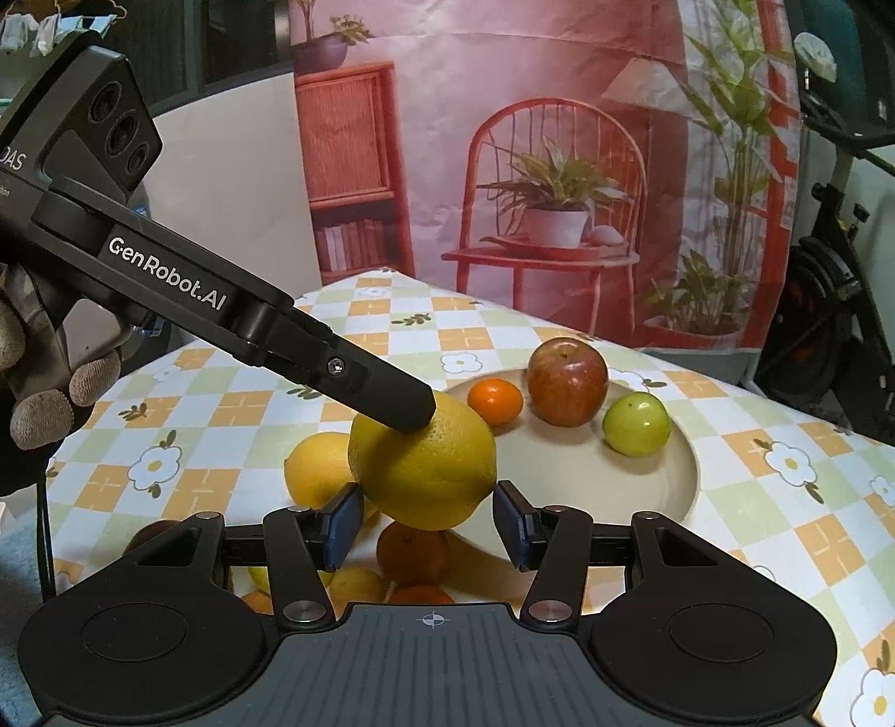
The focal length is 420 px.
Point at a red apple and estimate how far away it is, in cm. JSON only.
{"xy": [566, 377], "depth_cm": 27.8}
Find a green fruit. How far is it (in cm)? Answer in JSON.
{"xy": [635, 423], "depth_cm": 25.5}
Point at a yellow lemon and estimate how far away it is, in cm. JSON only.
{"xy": [427, 478], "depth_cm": 13.7}
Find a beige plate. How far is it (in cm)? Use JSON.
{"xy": [557, 465], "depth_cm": 27.6}
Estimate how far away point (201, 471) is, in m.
0.30
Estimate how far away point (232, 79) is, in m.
0.93
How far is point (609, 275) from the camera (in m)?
0.89
